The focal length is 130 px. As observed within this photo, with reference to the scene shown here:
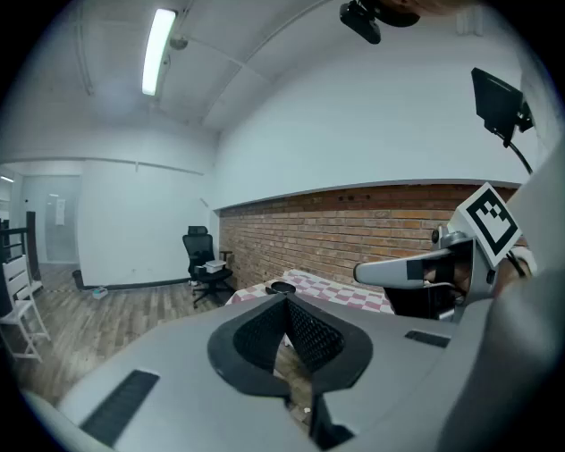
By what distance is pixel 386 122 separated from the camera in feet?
1.877

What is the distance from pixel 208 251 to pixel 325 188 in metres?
2.027

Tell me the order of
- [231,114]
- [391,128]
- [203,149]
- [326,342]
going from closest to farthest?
[326,342]
[391,128]
[231,114]
[203,149]

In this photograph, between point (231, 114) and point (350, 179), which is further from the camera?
point (231, 114)

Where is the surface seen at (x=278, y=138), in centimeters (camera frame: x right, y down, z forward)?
(-4.1, -87.5, 121.9)

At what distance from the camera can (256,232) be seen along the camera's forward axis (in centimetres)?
164.4

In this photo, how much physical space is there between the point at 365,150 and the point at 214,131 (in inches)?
122.30

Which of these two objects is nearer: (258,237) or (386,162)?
(386,162)

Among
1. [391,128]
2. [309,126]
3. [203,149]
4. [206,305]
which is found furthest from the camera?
[203,149]

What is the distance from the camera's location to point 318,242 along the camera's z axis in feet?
3.467

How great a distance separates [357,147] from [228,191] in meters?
1.785

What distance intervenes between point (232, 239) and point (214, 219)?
78.9 centimetres

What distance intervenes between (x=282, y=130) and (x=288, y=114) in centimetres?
18.7

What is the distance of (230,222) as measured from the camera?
2173 millimetres

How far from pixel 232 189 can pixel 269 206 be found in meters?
0.736

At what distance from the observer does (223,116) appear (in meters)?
2.030

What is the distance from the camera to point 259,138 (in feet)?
4.753

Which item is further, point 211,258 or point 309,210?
point 211,258

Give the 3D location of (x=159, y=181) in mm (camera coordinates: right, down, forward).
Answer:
(-2141, -778, 1819)

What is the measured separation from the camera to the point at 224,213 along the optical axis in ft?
7.719

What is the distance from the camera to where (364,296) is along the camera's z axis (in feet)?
2.257

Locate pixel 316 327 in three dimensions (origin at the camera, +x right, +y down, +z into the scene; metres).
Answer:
(0.020, 0.061, 0.068)

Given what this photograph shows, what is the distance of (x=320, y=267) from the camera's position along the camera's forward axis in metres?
1.031
